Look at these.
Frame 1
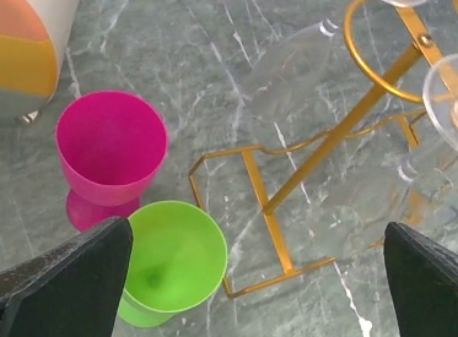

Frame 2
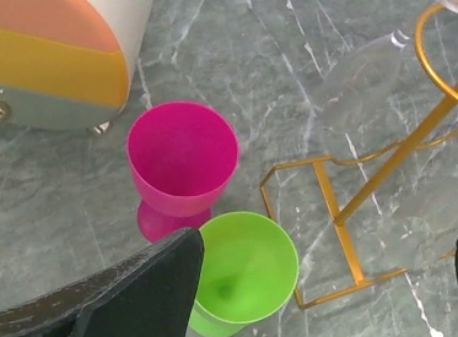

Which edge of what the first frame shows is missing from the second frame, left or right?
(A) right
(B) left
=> (A)
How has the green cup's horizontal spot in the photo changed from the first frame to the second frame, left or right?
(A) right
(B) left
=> (A)
